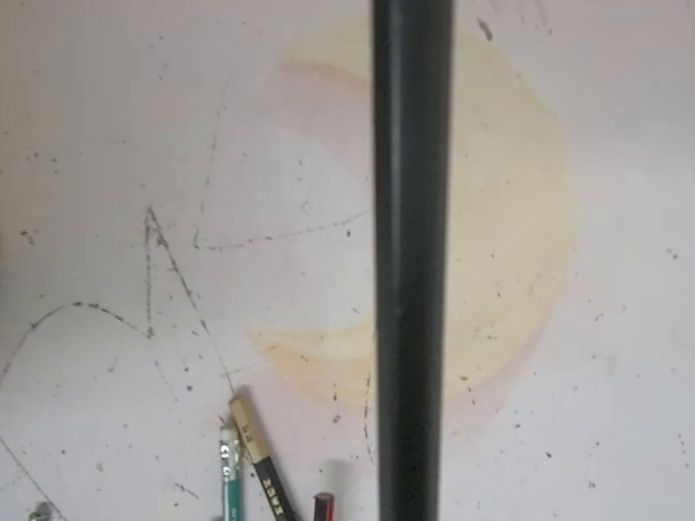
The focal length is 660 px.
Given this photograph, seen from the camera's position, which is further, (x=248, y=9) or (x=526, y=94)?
(x=248, y=9)

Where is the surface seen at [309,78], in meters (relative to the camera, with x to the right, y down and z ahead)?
(-0.014, -0.070, 0.278)

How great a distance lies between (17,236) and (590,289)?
0.783 ft

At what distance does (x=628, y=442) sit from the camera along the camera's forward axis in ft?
0.810

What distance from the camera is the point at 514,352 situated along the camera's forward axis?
0.256 metres

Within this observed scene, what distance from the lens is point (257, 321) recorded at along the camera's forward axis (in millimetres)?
273

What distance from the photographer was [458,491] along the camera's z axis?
0.837 ft

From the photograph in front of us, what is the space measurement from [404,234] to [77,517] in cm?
26.1

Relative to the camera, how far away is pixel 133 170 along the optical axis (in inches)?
11.26

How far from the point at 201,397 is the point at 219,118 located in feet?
0.355

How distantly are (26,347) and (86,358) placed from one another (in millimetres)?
27

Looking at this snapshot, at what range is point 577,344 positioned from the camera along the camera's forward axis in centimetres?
25.3

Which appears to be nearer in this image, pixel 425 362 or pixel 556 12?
pixel 425 362

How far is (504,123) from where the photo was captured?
0.870 feet

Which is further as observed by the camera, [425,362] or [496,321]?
[496,321]

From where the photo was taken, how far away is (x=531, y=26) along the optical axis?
26.7 centimetres

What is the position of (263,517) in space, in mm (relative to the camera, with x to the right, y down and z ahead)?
(-32, 96, 266)

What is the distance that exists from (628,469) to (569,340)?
51 mm

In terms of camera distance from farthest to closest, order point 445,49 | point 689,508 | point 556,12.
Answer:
point 556,12 > point 689,508 > point 445,49

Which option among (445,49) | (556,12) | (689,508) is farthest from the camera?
(556,12)

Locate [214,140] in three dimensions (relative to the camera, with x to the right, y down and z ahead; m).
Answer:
(-0.054, -0.046, 0.282)

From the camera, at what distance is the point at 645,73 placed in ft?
0.848

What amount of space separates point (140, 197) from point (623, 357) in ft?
0.676
